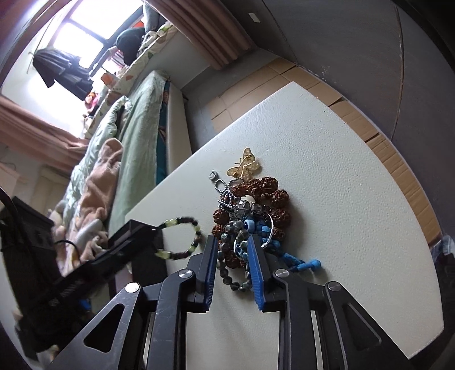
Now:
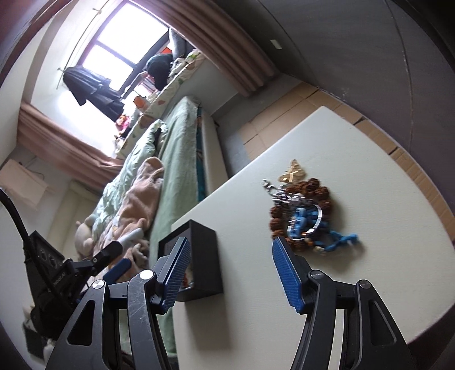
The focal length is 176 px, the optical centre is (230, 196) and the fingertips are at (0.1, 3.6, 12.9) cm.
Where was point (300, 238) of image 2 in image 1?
[244, 257]
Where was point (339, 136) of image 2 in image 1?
[308, 121]
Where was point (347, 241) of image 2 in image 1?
[305, 269]
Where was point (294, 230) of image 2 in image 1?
[239, 247]
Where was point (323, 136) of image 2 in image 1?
[287, 119]
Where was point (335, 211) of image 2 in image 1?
[293, 224]
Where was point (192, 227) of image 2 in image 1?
[131, 229]
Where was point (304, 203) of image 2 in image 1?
[254, 211]
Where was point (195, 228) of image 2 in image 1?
[135, 229]
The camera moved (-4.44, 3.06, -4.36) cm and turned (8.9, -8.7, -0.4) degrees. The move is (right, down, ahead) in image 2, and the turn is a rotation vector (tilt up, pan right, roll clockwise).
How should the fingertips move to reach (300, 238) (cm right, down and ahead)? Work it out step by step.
In image 1: (244, 257)
Lens distortion: small
Without the rotation = (244, 257) rotated by (-8.9, 8.7, 0.4) degrees = (273, 292)
Parallax in y = 292 − 238 = 54 px
Pixels from centre = 292 − 196 = 96 px
Depth = (focal length × move down − pixels from centre × move ahead) / parallax = (176 × 3.06 − 96 × (-4.36)) / 54 = (538.56 − (-418.56)) / 54 = 957.12 / 54 = 17.7 cm
Right of the camera ≈ 7.6 cm
Down from the camera ≈ 4.6 cm
From the fingertips = (right, down, depth) − fingertips = (7.6, 4.6, 17.7) − (0.1, 3.6, 12.9) = (7.5, 1.0, 4.8) cm
Between the fingers? no
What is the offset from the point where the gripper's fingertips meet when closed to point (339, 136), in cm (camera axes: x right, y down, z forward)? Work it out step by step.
In image 1: (308, 121)
Lens distortion: too large to triangulate
Estimated depth ≈ 21.4 cm
Right of the camera ≈ 16.3 cm
Down from the camera ≈ -9.0 cm
From the fingertips = (right, down, depth) − fingertips = (16.3, -9.0, 21.4) − (0.1, 3.6, 12.9) = (16.2, -12.6, 8.5) cm
Between the fingers? no
